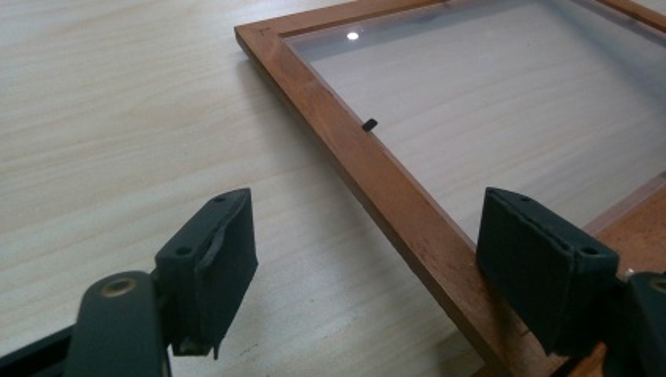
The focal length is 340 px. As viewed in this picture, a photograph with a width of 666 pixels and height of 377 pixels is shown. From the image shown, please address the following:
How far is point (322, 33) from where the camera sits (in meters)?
0.211

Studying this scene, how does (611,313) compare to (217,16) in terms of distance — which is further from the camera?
(217,16)

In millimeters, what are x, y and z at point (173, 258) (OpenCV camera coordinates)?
(-30, 13, 64)

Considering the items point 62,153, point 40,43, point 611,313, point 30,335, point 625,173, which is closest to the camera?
point 611,313

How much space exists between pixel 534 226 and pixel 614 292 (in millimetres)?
18

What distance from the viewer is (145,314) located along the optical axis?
0.055 m

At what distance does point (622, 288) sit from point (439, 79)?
0.550 feet

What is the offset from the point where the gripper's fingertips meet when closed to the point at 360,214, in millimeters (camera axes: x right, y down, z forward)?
(2, 5, 42)

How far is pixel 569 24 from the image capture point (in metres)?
0.263

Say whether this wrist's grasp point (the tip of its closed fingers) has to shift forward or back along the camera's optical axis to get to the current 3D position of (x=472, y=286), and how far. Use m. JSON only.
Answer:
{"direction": "back", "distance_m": 0.021}

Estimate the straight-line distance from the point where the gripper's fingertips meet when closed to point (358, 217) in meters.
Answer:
0.042

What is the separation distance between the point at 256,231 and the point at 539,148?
163mm

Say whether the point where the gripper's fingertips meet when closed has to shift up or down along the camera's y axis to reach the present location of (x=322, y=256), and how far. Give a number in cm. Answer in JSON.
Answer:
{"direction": "down", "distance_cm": 2.2}

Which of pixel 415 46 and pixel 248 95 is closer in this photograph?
pixel 248 95

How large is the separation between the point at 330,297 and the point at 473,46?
0.195m

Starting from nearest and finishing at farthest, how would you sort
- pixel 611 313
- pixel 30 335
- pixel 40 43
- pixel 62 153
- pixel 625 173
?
pixel 611 313
pixel 30 335
pixel 62 153
pixel 40 43
pixel 625 173

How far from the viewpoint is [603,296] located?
65 millimetres

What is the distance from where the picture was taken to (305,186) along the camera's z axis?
157 mm

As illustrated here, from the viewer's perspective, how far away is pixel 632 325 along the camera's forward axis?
5.8 cm

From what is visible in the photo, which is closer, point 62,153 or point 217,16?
point 62,153

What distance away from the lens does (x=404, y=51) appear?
216 millimetres

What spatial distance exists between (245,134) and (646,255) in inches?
6.35

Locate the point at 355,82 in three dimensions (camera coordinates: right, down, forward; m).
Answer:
(0.014, -0.060, 0.195)

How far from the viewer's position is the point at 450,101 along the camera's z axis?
20.0 cm

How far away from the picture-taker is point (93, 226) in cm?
13.3

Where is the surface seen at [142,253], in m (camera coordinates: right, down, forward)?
(-0.073, 0.026, 0.131)

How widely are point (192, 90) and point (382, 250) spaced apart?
0.407 ft
